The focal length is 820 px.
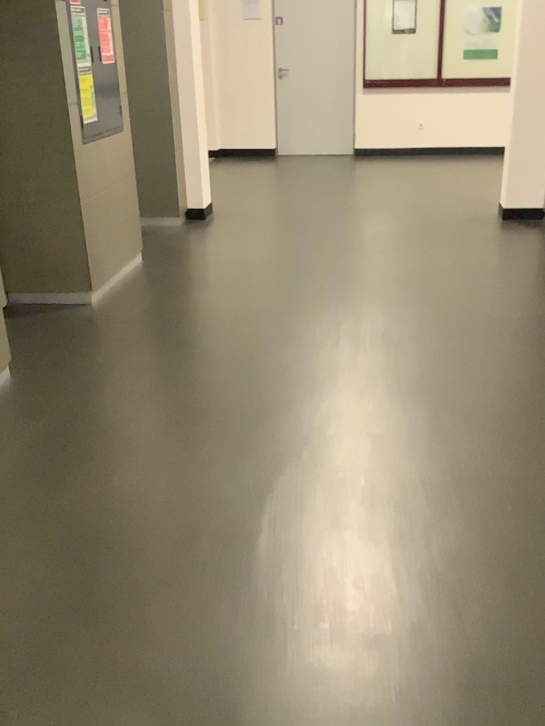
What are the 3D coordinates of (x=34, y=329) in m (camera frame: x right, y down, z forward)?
(-1.28, -0.18, 4.45)

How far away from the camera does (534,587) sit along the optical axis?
2.24 metres

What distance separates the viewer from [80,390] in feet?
11.9

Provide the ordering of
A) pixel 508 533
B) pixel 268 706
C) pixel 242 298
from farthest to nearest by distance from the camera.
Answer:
pixel 242 298, pixel 508 533, pixel 268 706

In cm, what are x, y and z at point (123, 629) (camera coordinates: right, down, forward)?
(-39, 70, 213)

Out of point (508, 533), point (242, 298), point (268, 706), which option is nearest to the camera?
point (268, 706)

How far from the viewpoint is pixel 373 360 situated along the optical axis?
12.6ft

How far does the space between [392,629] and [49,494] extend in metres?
1.30

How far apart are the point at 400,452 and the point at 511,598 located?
2.85 ft

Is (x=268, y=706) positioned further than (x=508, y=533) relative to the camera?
No

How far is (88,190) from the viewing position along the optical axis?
4.69 m

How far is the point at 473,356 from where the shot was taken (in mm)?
3832

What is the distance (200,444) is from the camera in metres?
3.10

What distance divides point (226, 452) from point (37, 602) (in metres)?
0.97

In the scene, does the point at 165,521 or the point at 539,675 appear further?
the point at 165,521

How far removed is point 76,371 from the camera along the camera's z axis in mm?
3828

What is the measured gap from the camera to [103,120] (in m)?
4.94

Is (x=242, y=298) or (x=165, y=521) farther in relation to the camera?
(x=242, y=298)

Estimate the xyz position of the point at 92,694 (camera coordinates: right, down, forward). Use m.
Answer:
(-0.43, 0.78, 1.92)

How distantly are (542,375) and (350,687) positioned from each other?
210 centimetres

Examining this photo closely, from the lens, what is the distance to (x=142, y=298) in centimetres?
485

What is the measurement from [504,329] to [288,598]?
2407mm

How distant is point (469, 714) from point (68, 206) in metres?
3.57
